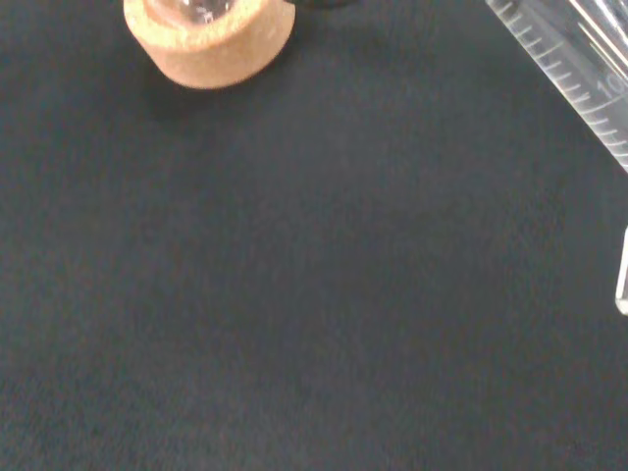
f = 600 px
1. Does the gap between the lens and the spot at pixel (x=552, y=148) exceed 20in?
No.
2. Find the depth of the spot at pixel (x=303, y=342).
About 24.4cm.
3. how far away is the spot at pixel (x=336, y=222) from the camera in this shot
About 26.0cm.
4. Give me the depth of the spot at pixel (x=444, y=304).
About 23.6cm.
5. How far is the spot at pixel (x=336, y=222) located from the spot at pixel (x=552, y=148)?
About 9.5cm.
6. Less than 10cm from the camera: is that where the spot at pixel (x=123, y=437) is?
No.
